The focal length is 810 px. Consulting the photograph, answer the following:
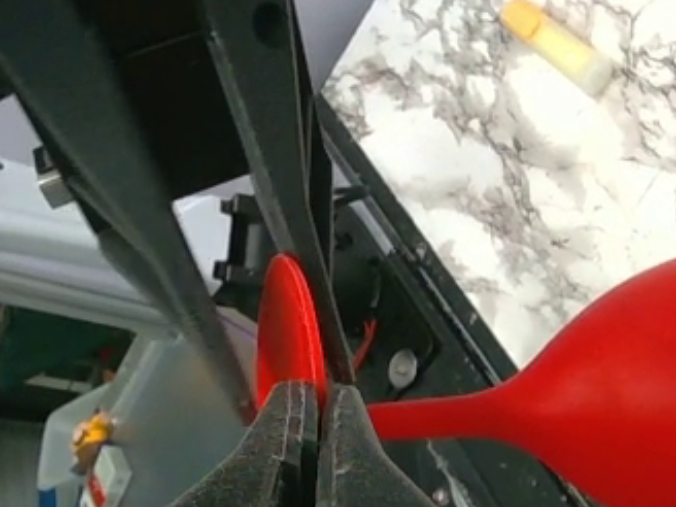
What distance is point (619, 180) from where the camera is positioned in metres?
0.493

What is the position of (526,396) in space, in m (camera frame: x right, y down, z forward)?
(0.042, 0.032, 0.177)

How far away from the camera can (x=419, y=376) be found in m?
0.590

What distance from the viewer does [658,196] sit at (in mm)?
468

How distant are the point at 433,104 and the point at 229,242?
21.7 cm

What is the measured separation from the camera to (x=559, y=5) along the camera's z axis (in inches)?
22.66

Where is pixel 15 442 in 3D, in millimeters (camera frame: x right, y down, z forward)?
(-1142, 669, 2841)

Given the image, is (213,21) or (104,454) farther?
(104,454)

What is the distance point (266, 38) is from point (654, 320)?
0.103 m

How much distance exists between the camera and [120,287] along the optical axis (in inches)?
35.08

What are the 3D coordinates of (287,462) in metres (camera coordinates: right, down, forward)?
(-0.006, 0.026, 0.100)

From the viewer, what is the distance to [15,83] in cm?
16.5

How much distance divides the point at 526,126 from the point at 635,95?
0.088 metres

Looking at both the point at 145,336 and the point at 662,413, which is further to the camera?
the point at 145,336

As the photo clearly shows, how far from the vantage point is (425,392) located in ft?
1.912

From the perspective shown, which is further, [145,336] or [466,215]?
[145,336]

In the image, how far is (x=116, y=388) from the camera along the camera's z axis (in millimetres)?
1045

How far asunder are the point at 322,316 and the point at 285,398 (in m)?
0.055

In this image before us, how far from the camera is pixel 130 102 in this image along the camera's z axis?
0.193 m

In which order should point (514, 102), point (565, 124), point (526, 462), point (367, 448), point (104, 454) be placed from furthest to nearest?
point (104, 454)
point (514, 102)
point (565, 124)
point (526, 462)
point (367, 448)

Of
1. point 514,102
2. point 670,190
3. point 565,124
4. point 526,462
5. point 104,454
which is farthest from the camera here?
point 104,454

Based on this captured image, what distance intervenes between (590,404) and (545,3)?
1.572 feet

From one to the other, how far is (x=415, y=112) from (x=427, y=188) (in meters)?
0.078
